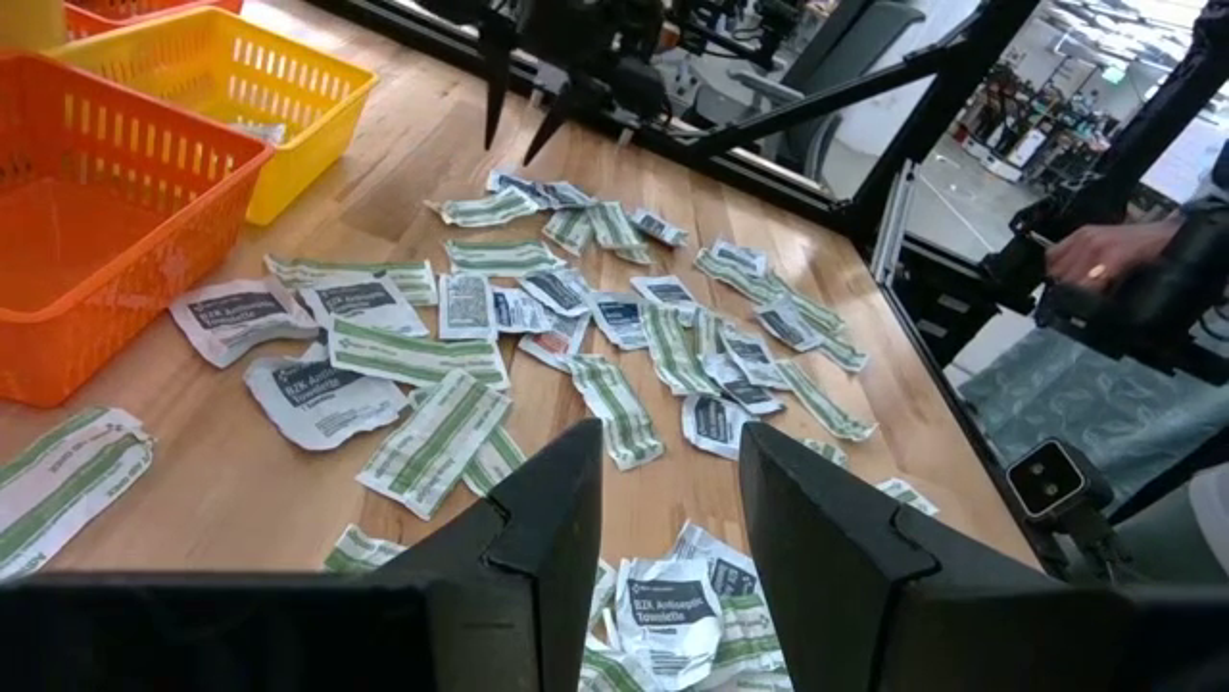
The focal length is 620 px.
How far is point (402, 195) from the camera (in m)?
0.441
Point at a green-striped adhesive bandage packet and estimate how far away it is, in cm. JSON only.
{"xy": [411, 471], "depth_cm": 26.7}
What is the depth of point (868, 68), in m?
2.149
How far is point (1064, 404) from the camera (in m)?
2.376
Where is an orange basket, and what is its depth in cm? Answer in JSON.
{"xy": [125, 173], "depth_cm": 30.9}
